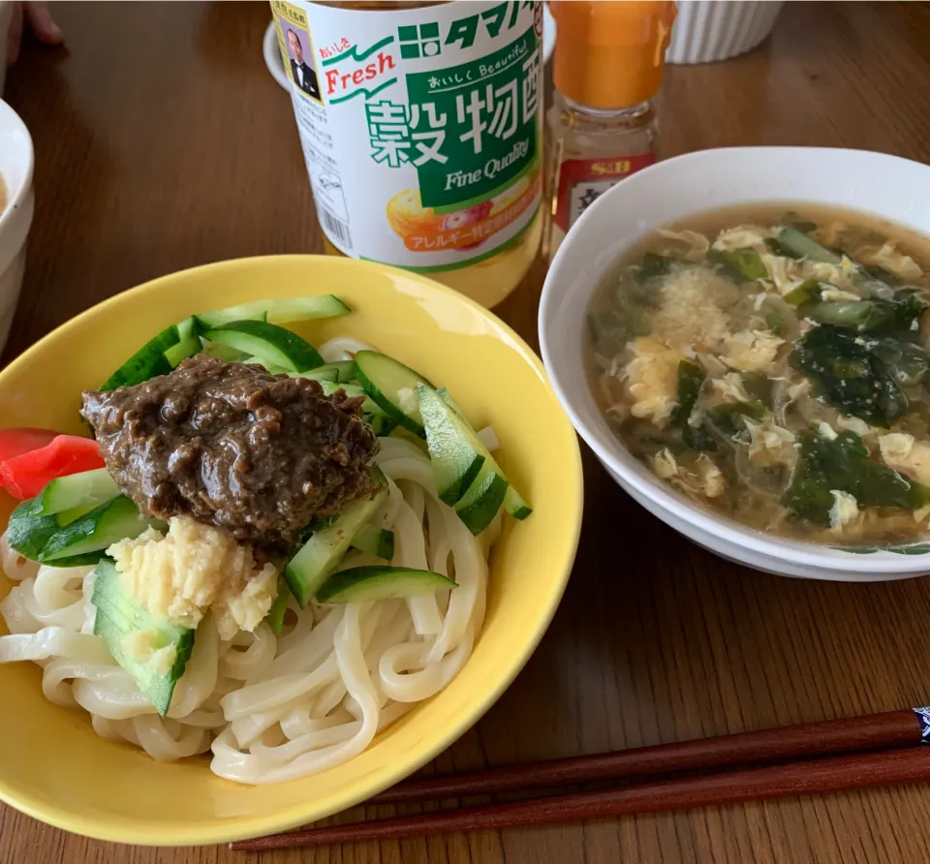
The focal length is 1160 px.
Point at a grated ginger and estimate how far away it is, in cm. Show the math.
Location: (196, 576)
Endpoints: (108, 549), (273, 600)
Apparent span = √((273 - 108)² + (600 - 549)²) = 173 px
True span ≈ 4.6 cm
Depth = focal length × true span / apparent span = 1160 × 4.6 / 173 = 30.8 cm
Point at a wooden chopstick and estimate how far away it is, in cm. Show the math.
Location: (672, 758)
Endpoints: (370, 801), (916, 727)
Apparent span = √((916 - 370)² + (801 - 727)²) = 551 px
True span ≈ 15.1 cm
Depth = focal length × true span / apparent span = 1160 × 15.1 / 551 = 31.8 cm
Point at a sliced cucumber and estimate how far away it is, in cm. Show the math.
Location: (276, 310)
Endpoints: (197, 318), (344, 304)
Apparent span = √((344 - 197)² + (318 - 304)²) = 148 px
True span ≈ 4.9 cm
Depth = focal length × true span / apparent span = 1160 × 4.9 / 148 = 38.4 cm
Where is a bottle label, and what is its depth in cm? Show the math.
Location: (591, 183)
Endpoints: (552, 216), (654, 153)
Apparent span = √((654 - 552)² + (216 - 153)²) = 120 px
True span ≈ 4.5 cm
Depth = focal length × true span / apparent span = 1160 × 4.5 / 120 = 43.5 cm
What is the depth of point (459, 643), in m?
0.33
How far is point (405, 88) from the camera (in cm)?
35.6
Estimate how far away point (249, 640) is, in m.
0.34
